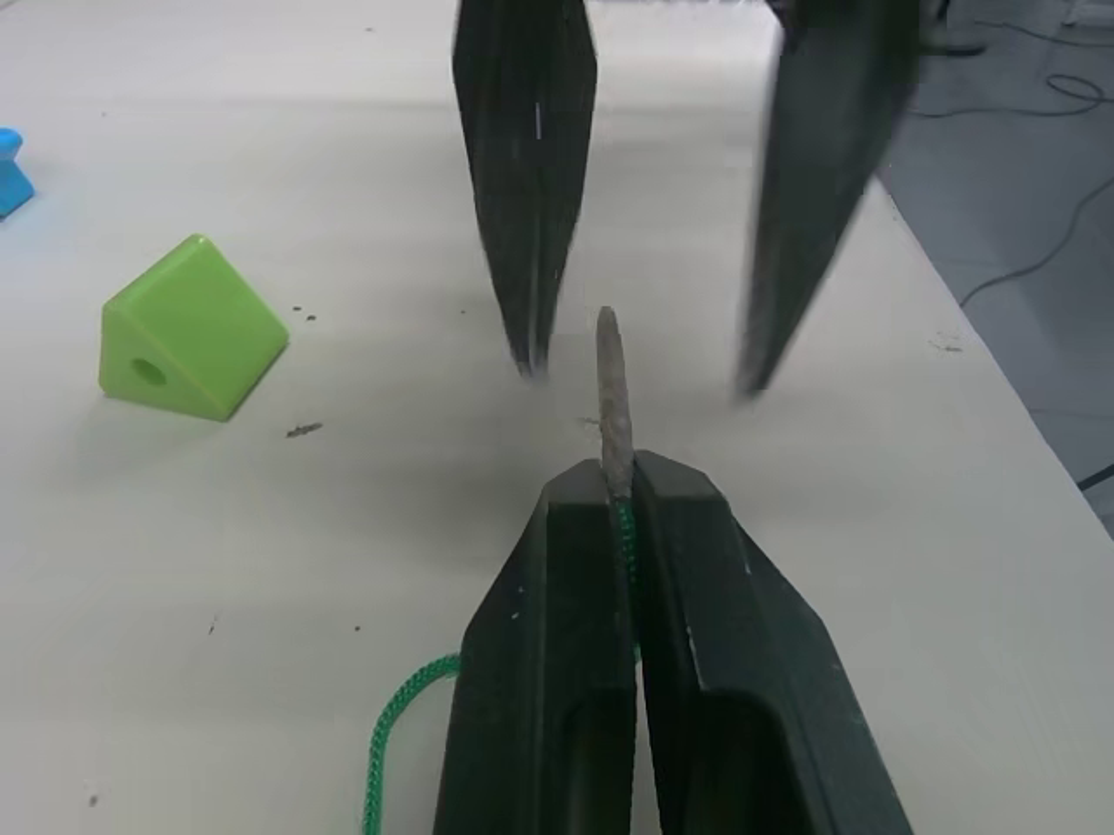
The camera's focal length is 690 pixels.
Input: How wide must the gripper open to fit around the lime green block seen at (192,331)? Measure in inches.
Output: roughly 1.5 inches
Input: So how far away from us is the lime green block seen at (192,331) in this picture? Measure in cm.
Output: It's 14.3 centimetres away.
